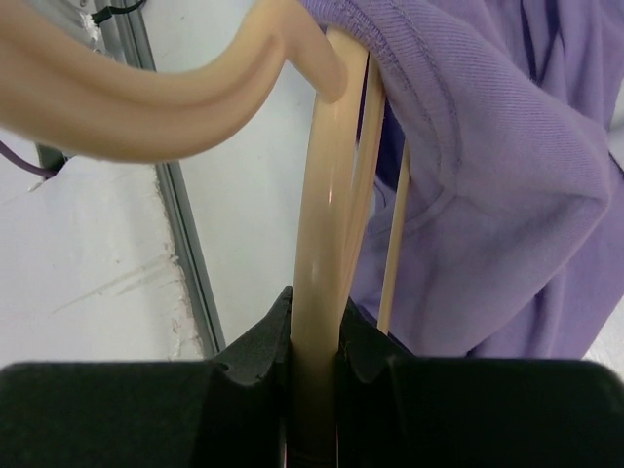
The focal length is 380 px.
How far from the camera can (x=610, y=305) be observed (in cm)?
19.4

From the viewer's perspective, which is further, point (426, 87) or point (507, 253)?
point (507, 253)

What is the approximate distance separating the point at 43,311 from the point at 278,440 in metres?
0.364

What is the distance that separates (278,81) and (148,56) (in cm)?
13.5

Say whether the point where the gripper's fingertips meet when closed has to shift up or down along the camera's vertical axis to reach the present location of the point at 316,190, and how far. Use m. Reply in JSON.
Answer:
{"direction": "up", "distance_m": 0.034}

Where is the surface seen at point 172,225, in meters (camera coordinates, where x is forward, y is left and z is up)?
(0.307, 0.116, 0.009)

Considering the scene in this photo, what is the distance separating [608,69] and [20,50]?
24.6 cm

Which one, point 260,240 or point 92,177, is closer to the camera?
point 260,240

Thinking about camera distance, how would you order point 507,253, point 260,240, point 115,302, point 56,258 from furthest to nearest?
1. point 56,258
2. point 115,302
3. point 260,240
4. point 507,253

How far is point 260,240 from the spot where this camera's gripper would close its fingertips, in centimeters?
14.1

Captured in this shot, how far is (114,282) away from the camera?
0.317 m

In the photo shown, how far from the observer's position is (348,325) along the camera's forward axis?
0.336ft

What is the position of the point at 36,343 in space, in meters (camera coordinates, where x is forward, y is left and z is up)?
(0.343, 0.254, -0.097)

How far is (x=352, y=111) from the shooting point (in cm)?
9.2

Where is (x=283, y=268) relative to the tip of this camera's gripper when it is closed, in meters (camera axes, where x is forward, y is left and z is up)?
(0.126, 0.022, 0.000)

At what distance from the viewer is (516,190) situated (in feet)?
0.424

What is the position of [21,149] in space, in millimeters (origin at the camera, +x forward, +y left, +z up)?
(378, 294, 87)

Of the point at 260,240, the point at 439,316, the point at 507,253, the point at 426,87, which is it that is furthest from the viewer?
the point at 260,240

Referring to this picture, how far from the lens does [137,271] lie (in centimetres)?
31.0

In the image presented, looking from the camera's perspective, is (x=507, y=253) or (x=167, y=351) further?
(x=167, y=351)

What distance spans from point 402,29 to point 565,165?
0.071 m

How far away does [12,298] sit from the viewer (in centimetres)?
36.0

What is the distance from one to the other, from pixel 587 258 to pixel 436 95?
145 millimetres

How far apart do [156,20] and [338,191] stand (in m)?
0.344

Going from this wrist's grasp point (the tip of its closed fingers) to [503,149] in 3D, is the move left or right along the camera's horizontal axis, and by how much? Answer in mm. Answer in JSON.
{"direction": "right", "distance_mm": 59}

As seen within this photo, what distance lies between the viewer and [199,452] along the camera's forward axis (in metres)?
0.035

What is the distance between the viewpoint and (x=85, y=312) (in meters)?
0.326
